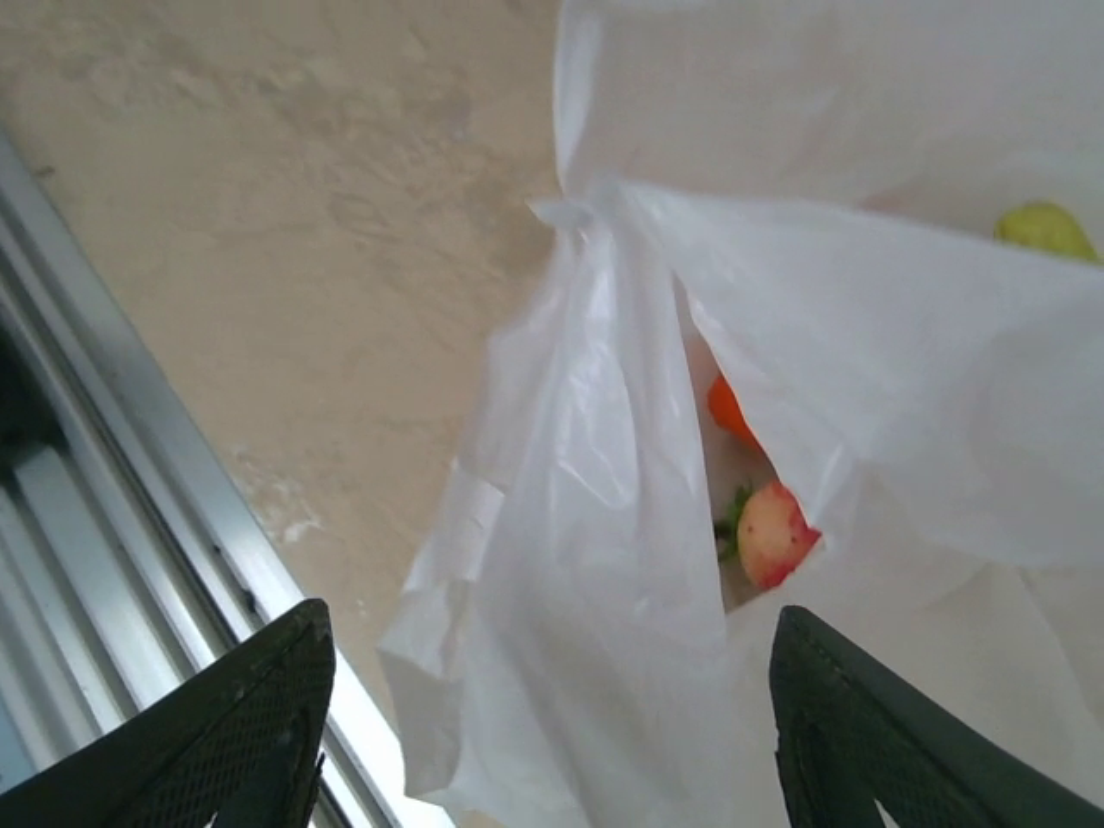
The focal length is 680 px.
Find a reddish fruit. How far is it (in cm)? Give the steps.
Pixel: (777, 539)
Opposite edges: (745, 501), (793, 568)
Apparent span = sqrt((793 - 745)^2 + (568 - 501)^2) = 82 px
Actual span ≈ 3.3 cm
Distance = focal length * actual span / apparent span = 680 * 3.3 / 82 = 27.4 cm
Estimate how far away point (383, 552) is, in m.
0.324
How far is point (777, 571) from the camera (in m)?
0.276
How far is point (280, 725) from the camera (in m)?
0.085
